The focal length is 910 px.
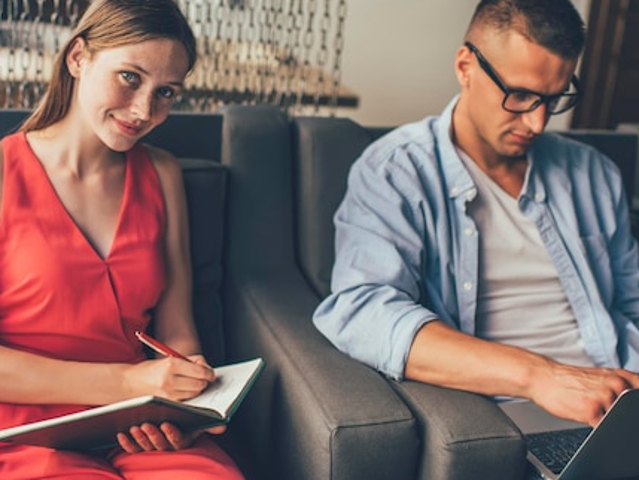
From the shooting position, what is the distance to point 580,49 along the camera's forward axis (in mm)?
1692

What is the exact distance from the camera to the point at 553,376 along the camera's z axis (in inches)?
59.0

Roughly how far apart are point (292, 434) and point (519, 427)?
371 millimetres

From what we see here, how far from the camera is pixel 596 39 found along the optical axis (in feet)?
16.5

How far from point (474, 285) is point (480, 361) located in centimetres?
25

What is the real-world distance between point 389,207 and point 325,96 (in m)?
0.82

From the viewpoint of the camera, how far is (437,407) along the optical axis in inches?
57.3

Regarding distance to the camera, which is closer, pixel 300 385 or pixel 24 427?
pixel 24 427

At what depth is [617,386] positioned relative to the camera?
1.50 meters

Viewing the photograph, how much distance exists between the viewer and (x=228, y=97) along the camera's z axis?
7.81 feet

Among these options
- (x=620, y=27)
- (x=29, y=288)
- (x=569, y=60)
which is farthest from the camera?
(x=620, y=27)

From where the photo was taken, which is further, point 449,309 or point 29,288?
point 449,309

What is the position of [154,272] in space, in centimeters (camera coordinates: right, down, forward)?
(-28, 5, 154)

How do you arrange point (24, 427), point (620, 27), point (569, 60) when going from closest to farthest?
point (24, 427)
point (569, 60)
point (620, 27)

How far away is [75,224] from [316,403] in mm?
484

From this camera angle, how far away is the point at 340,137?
197 cm

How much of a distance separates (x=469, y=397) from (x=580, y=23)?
2.38ft

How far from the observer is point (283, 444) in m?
1.53

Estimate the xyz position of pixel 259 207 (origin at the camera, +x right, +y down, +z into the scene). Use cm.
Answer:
(-13, -7, 191)

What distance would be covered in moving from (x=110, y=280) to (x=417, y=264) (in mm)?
564

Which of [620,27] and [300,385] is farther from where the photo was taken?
[620,27]

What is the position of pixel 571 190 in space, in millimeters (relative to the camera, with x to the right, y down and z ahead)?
(518, -103, 1904)

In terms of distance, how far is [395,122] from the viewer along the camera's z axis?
186 inches
